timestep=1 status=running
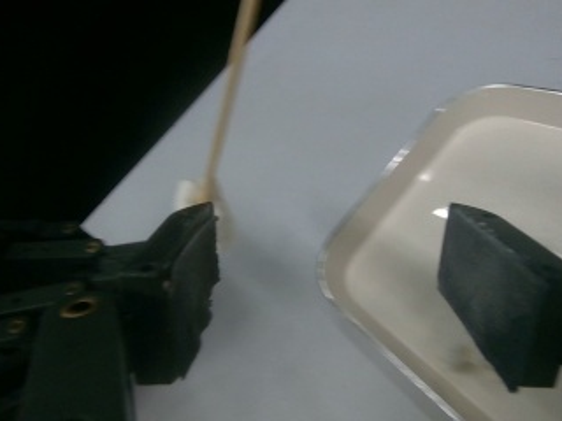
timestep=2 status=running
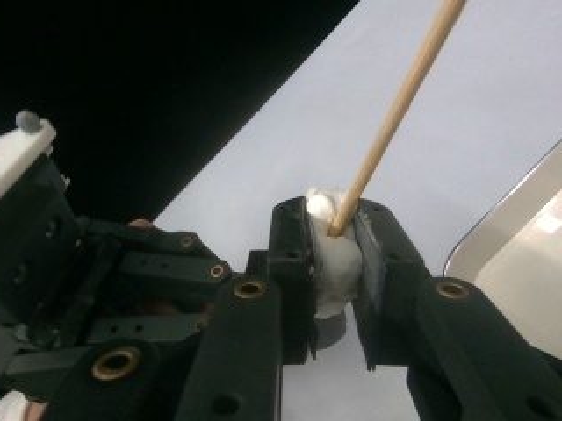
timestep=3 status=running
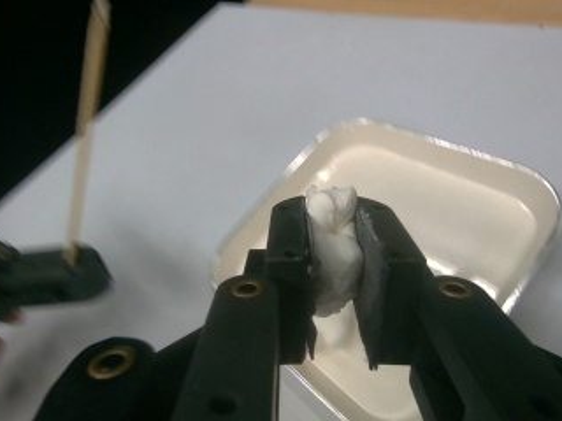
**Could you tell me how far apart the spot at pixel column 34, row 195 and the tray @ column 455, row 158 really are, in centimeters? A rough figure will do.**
42 cm

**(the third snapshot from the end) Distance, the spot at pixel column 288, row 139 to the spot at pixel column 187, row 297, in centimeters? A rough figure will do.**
25 cm

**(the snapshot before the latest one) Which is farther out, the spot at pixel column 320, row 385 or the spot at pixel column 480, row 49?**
the spot at pixel column 480, row 49

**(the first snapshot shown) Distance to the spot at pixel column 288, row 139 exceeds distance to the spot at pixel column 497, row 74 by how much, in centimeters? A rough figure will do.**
9 cm

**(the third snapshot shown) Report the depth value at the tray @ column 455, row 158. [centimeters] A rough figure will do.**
21 cm

